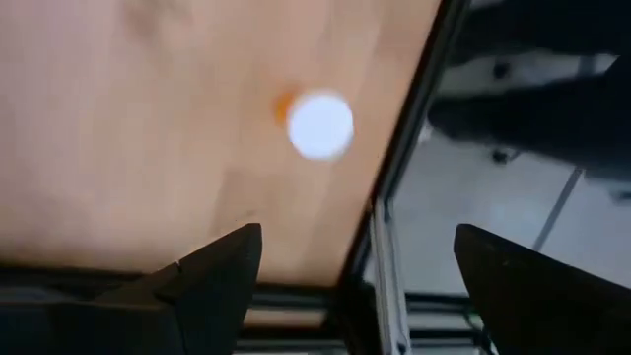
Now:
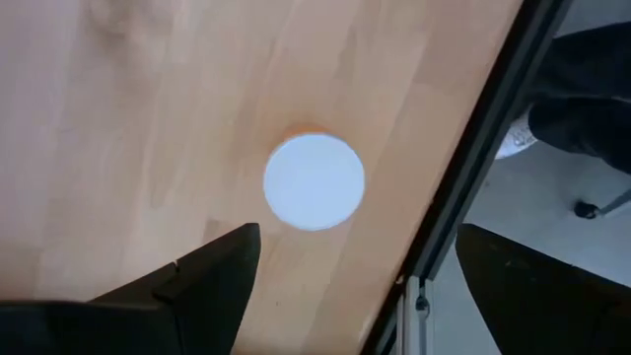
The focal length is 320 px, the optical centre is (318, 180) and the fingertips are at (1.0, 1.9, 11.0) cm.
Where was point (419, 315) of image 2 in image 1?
[386, 226]
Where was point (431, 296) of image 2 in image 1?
[393, 213]
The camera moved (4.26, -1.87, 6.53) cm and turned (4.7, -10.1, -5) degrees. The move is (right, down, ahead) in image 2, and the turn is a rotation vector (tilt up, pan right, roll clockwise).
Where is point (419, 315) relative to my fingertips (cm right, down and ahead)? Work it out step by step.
Match in image 1: (386, 226)
Lens distortion: small
Without the rotation = (386, 226) rotated by (-4.7, 10.1, 5) degrees = (444, 265)
Disparity in y = 265 − 315 = -50 px
Pixels from centre = 265 − 180 = 85 px
Depth = (focal length × move down − pixels from centre × move ahead) ÷ disparity = (320 × (-1.87) − 85 × 6.53) ÷ (-50) = (-598.4 − 555.05) ÷ (-50) = -1153.45 ÷ (-50) = 23.1 cm
Right of the camera = (x − centre x) × depth ÷ focal length = (419 − 318) × 23.1 ÷ 320 = 7.3 cm
Down from the camera = (y − centre y) × depth ÷ focal length = (315 − 180) × 23.1 ÷ 320 = 9.7 cm
From the fingertips = (right, down, depth) − fingertips = (7.3, 9.7, 23.1) − (1.0, 1.9, 11.0) = (6.3, 7.8, 12.1) cm
Between the fingers? no
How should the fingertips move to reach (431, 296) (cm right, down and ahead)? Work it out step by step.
Match in image 1: (393, 213)
Lens distortion: small
Without the rotation = (393, 213) rotated by (-4.7, 10.1, 5) degrees = (452, 252)
Disparity in y = 252 − 296 = -44 px
Pixels from centre = 252 − 180 = 72 px
Depth = (focal length × move down − pixels from centre × move ahead) ÷ disparity = (320 × (-1.87) − 72 × 6.53) ÷ (-44) = (-598.4 − 470.16) ÷ (-44) = -1068.56 ÷ (-44) = 24.3 cm
Right of the camera = (x − centre x) × depth ÷ focal length = (431 − 318) × 24.3 ÷ 320 = 8.6 cm
Down from the camera = (y − centre y) × depth ÷ focal length = (296 − 180) × 24.3 ÷ 320 = 8.8 cm
From the fingertips = (right, down, depth) − fingertips = (8.6, 8.8, 24.3) − (1.0, 1.9, 11.0) = (7.6, 6.9, 13.3) cm
Between the fingers? no
